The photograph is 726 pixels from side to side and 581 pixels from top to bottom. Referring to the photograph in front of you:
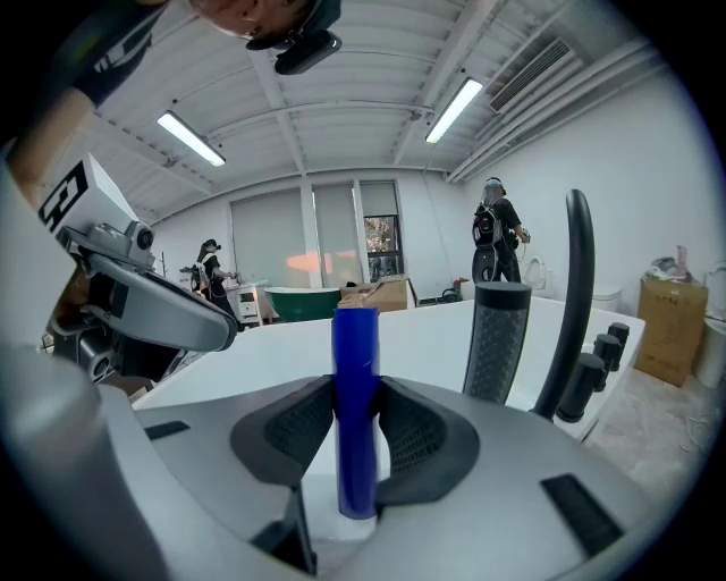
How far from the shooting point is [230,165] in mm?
2028

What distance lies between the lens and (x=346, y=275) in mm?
3184

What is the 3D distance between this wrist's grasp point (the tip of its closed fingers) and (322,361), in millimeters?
644

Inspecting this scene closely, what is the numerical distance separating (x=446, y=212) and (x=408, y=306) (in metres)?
2.552

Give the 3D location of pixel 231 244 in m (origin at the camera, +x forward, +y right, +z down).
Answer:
(2.856, -2.490, -0.964)

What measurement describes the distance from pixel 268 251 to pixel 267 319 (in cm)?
126.9

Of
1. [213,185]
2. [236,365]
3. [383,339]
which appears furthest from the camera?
[213,185]

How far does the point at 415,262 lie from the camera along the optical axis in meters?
3.129

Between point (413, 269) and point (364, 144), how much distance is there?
233.3 centimetres

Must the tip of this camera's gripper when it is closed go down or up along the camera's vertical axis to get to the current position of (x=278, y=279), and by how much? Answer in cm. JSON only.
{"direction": "up", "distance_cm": 31.3}

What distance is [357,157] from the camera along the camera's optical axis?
2.578 metres

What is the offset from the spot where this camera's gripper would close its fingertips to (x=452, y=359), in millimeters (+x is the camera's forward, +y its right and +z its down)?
(642, 461, 267)

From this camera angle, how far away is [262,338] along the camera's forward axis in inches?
27.48

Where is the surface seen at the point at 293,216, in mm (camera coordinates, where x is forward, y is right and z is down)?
(2921, -1221, -1440)

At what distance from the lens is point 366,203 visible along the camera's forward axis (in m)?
3.071

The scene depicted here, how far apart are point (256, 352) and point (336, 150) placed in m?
3.097

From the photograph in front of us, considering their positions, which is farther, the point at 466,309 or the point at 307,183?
the point at 307,183

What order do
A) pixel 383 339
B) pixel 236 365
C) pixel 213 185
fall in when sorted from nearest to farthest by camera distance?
pixel 236 365 < pixel 383 339 < pixel 213 185

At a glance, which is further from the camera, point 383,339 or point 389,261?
point 389,261

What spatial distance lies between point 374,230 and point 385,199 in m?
0.673

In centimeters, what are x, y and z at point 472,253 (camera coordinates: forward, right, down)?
(310.5, 233.0, -82.1)

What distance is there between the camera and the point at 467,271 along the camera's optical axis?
314.1 centimetres

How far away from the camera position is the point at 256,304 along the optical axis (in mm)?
2504

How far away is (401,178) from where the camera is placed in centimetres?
292.2

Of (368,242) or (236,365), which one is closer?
(236,365)

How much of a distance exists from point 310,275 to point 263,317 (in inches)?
43.24

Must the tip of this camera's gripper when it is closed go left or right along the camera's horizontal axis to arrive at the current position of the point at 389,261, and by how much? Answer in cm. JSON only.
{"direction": "right", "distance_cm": 60.7}
